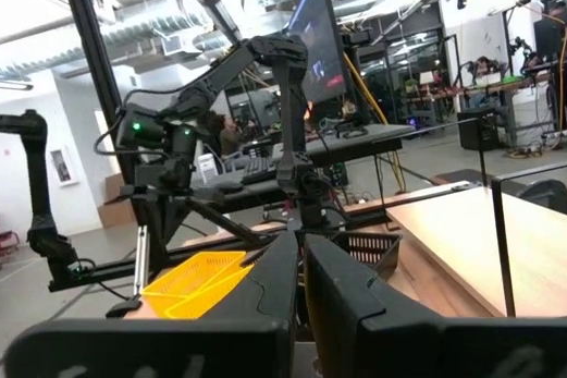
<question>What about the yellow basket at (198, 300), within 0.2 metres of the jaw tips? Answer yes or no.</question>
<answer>no</answer>
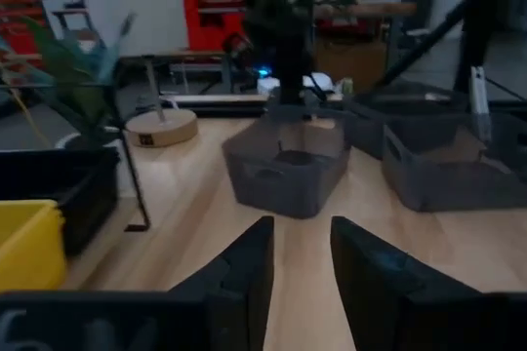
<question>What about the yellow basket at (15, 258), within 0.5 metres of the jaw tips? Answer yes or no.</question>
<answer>yes</answer>
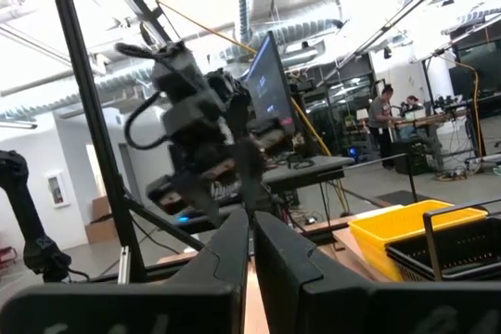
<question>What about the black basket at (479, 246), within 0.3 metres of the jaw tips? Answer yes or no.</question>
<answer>no</answer>
